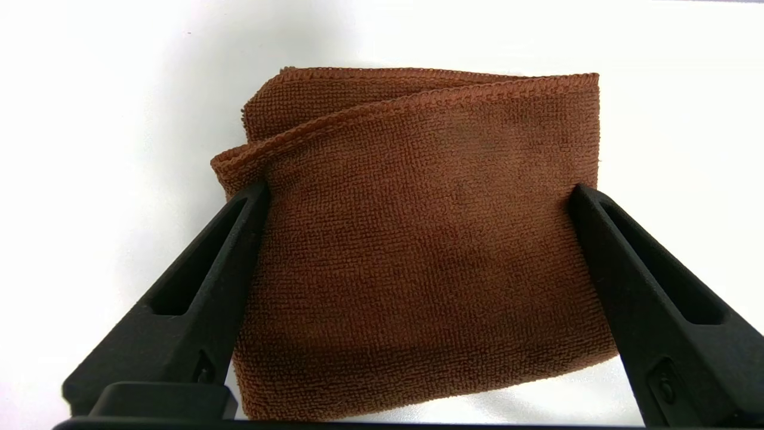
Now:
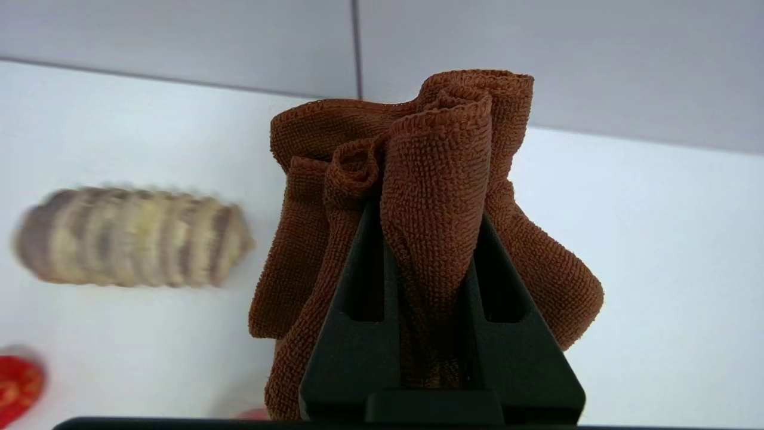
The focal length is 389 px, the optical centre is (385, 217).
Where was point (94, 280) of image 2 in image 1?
out of view
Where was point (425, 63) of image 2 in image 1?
out of view
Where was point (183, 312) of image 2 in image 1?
out of view
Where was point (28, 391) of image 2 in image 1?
out of view
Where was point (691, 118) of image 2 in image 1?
out of view
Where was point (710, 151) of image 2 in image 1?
out of view
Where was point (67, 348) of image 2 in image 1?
out of view
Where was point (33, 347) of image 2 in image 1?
out of view
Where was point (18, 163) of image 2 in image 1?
out of view
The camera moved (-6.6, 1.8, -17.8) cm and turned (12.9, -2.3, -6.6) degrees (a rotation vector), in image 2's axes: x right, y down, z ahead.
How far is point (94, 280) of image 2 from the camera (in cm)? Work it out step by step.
Match in image 1: out of view, so can't triangulate
Depth by eye ≈ 27.3 cm
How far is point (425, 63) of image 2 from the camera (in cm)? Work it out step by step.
Match in image 1: out of view, so can't triangulate
Depth by eye ≈ 27.3 cm
